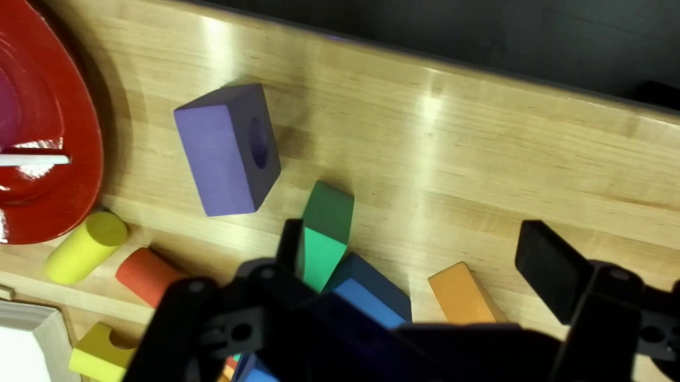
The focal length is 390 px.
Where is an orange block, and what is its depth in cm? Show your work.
Position in the image: (460, 296)
Edges: (445, 317), (483, 288)
Size in pixels = √((483 − 445)² + (317 − 288)²) = 48 px
True size ≈ 4.3 cm
Distance from the camera = focal length × true size ÷ size in pixels = 390 × 4.3 ÷ 48 = 34.9 cm
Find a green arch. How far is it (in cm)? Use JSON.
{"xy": [323, 257], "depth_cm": 27.3}
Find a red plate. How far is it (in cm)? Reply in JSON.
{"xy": [79, 132], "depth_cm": 32.0}
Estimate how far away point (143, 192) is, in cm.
35.6
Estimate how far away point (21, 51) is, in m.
0.305
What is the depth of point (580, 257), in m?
0.127
